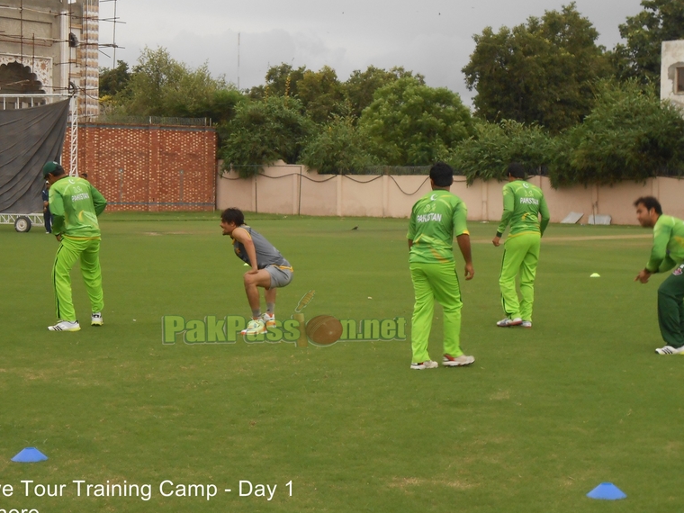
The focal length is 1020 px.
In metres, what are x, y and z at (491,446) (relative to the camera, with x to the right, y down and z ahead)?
(0.96, 1.21, 6.54)

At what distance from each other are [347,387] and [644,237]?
2636 cm

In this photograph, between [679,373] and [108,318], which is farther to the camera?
[108,318]

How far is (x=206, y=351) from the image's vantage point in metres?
9.95

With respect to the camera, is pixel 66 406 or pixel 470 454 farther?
pixel 66 406

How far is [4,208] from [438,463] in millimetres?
27929

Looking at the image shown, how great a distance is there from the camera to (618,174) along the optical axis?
4415 cm

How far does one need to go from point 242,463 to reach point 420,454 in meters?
1.11

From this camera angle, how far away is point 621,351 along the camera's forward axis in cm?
1012

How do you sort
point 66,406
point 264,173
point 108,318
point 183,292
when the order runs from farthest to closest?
1. point 264,173
2. point 183,292
3. point 108,318
4. point 66,406

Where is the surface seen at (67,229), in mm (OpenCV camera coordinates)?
(-3055, -305, 11272)

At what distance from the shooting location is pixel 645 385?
27.9 ft

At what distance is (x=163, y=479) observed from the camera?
5.77m

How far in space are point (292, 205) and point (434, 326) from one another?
41794 millimetres

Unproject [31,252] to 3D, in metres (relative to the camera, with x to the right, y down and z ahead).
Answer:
(-7.00, -0.09, 22.90)

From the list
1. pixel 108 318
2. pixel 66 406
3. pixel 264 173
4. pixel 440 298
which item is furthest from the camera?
pixel 264 173

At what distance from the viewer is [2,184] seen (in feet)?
104

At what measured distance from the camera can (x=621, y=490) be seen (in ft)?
18.4

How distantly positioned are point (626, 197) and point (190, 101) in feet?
89.0

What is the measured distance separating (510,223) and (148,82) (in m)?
63.7

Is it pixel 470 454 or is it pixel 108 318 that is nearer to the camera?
pixel 470 454

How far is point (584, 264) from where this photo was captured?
831 inches

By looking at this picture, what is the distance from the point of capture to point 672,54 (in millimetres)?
46840
